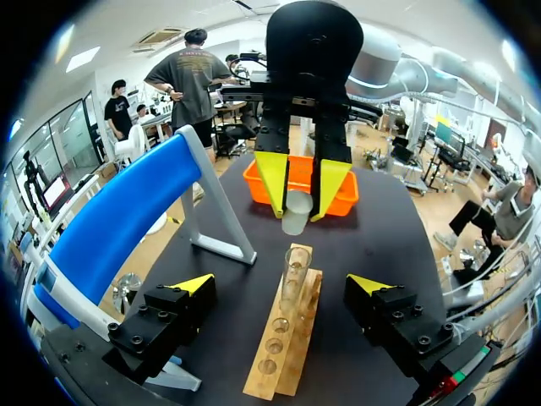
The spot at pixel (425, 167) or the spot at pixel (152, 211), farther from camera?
spot at pixel (425, 167)

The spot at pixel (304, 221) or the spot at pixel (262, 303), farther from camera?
spot at pixel (262, 303)

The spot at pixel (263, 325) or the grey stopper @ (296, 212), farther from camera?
spot at pixel (263, 325)

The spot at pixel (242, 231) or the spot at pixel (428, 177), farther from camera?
spot at pixel (428, 177)

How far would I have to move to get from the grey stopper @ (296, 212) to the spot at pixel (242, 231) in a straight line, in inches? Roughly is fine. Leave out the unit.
9

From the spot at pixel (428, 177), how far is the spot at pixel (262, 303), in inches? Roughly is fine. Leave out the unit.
122

